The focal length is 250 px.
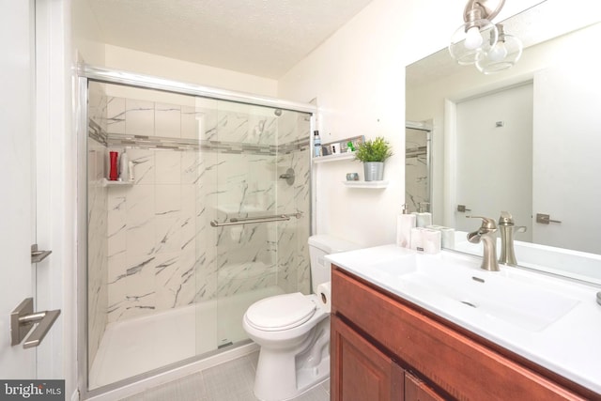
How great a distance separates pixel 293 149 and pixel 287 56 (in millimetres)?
851

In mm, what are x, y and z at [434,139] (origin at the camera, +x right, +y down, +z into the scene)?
(703, -321, 1312)

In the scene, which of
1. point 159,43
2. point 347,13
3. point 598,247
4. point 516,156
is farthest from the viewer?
point 159,43

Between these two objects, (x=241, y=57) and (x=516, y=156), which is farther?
(x=241, y=57)

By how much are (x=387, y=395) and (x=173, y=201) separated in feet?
7.13

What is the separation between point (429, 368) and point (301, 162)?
5.62ft

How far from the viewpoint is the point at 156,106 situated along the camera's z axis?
2215 millimetres

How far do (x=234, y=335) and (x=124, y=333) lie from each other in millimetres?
940

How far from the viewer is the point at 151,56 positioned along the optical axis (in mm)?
2221

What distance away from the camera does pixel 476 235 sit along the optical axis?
99 centimetres

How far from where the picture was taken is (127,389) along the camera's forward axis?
1.45m

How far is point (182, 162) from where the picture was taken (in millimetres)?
2316

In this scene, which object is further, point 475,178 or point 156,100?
point 156,100

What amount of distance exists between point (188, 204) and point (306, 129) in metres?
1.29

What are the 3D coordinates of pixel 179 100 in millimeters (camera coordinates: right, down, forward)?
(-1105, -920, 2287)

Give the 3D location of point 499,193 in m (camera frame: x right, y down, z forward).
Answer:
(0.84, -0.03, 1.05)

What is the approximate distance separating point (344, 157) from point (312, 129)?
0.58 meters

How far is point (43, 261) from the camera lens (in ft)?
3.57

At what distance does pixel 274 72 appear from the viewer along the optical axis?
2586mm

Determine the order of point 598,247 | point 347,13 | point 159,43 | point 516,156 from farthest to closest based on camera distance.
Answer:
point 159,43, point 347,13, point 516,156, point 598,247

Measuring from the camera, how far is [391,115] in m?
1.45

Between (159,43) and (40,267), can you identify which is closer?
(40,267)

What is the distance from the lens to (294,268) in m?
2.19
